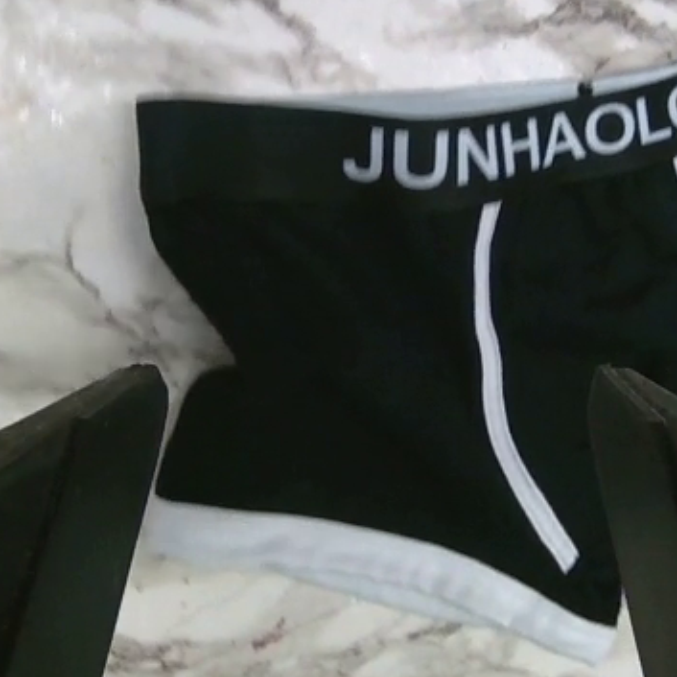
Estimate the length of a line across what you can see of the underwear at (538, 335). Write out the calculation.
Physical span ≈ 21.9 cm
Edge pixels: (504, 87), (583, 659)
Apparent span = sqrt((583 - 504)^2 + (659 - 87)^2) = 577 px
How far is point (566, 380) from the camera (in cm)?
28.5
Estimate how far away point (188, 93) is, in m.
0.226
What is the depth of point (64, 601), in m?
0.104
